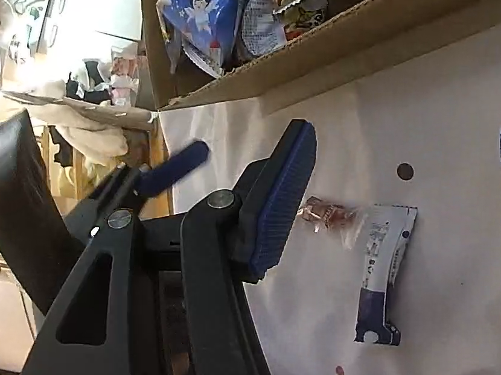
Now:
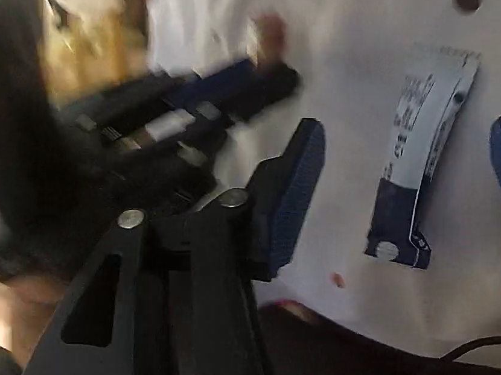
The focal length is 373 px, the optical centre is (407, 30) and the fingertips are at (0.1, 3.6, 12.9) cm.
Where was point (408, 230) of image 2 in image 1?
[382, 320]
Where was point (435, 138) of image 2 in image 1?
[393, 259]
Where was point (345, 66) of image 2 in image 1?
[330, 220]
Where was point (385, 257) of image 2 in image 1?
[370, 341]
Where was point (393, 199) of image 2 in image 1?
[370, 301]
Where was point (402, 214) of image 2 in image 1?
[377, 309]
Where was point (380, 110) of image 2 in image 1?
[357, 247]
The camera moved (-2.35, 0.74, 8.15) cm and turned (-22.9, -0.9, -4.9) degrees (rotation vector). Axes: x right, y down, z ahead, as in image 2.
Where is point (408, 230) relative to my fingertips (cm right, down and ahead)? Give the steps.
In image 1: (382, 320)
Lens distortion: too large to triangulate
Depth ≈ 13.0 cm
Right of the camera ≈ 0.0 cm
Down from the camera ≈ 7.8 cm
From the fingertips = (right, down, depth) - fingertips = (0.0, 7.8, 13.0) - (0.1, 3.6, 12.9) = (-0.1, 4.2, 0.1) cm
Would closing now pinch that exact spot? no
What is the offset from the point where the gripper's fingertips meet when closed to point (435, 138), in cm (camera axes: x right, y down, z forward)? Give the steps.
In image 1: (393, 259)
Lens distortion: too large to triangulate
Depth ≈ 13.6 cm
Right of the camera = (x - centre x) * depth / focal length = (435 - 407) * 13.6 / 373 = 1.0 cm
Down from the camera = (y - centre y) * depth / focal length = (138 - 30) * 13.6 / 373 = 3.9 cm
From the fingertips = (right, down, depth) - fingertips = (1.0, 3.9, 13.6) - (0.1, 3.6, 12.9) = (0.9, 0.3, 0.7) cm
Would closing now pinch that exact spot? maybe
